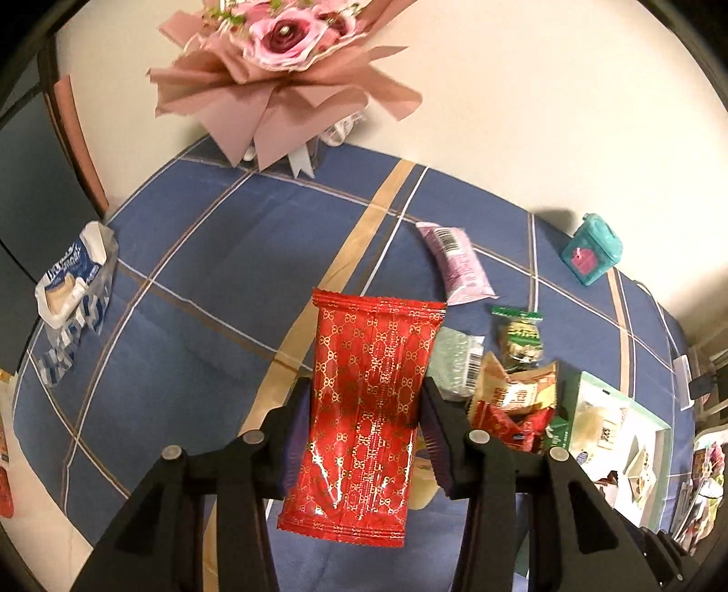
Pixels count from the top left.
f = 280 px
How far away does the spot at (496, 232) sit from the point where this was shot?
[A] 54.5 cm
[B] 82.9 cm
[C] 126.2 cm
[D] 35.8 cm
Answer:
D
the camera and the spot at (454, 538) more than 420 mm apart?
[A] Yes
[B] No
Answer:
B
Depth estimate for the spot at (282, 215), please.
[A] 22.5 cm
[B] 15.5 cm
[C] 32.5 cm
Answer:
C
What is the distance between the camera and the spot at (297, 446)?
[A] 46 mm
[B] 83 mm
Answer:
B
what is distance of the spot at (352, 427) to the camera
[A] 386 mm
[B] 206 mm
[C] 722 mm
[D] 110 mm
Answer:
D
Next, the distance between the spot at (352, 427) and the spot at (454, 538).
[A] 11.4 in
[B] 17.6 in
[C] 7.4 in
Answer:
C
